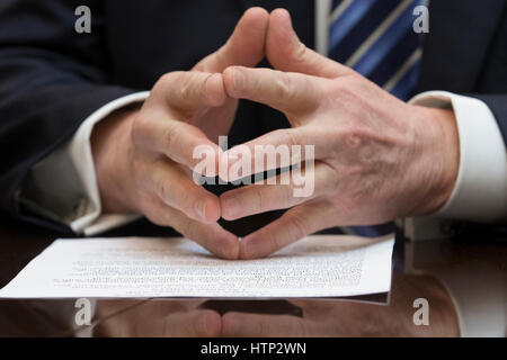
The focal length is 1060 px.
Prompt: What's the depth to the white shirt cuff at 88,173?
Response: Looks like 67.0 cm.

